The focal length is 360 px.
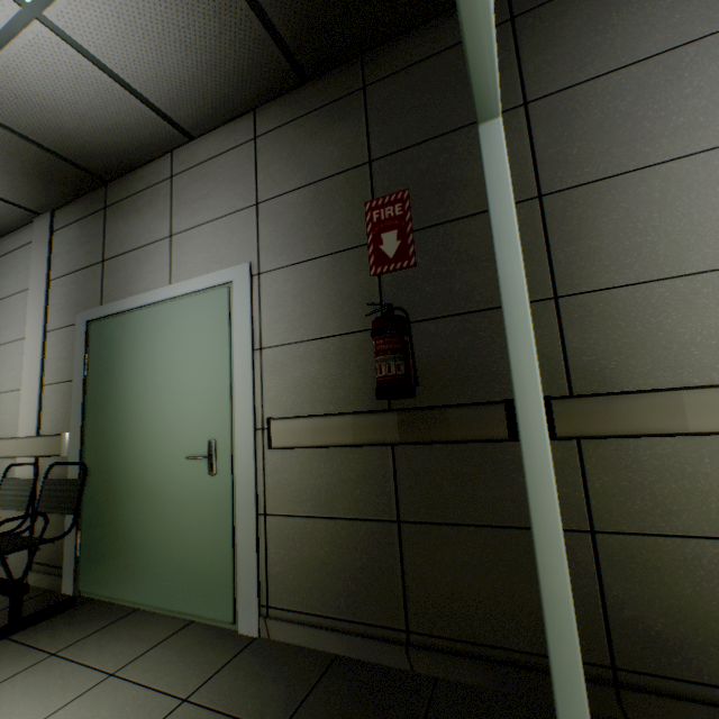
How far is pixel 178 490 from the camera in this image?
2.36 metres

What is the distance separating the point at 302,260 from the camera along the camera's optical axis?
7.15 feet

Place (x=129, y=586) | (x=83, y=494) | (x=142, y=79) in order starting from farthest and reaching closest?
(x=83, y=494) → (x=129, y=586) → (x=142, y=79)

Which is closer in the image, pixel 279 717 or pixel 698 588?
pixel 698 588

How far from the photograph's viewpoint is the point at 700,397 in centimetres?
132

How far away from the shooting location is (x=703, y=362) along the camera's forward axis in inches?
53.5

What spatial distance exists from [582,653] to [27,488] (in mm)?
3966

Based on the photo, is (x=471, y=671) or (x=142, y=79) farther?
(x=142, y=79)

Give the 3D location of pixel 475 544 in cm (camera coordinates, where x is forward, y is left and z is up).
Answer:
(161, -52, -83)

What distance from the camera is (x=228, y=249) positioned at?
2.45m

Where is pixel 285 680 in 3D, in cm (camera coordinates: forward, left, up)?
(164, 34, -146)

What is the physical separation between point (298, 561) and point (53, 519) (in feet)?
7.75

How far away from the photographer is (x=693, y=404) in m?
1.32

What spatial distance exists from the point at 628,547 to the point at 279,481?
1652 millimetres

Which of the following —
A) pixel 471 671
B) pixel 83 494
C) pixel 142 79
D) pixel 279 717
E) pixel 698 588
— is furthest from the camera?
pixel 83 494

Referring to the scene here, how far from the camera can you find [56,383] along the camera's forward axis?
3.12 meters

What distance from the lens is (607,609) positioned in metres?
1.40

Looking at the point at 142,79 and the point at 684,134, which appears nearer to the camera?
the point at 684,134

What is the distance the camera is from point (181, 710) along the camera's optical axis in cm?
151

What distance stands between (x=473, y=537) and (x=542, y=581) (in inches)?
31.3

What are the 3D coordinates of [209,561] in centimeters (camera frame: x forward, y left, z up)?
(219, 91, -123)

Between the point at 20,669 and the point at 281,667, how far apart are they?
138 cm

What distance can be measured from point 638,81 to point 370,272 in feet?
4.66
